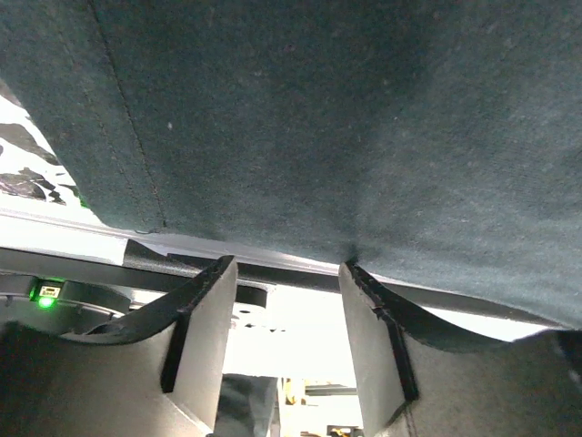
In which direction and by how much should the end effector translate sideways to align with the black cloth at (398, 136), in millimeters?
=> right 25
